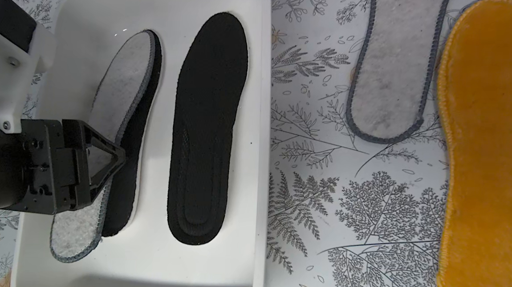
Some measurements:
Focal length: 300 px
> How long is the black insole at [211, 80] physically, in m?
0.237
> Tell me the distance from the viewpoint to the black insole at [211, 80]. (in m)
0.318
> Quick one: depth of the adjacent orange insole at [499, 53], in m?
0.235
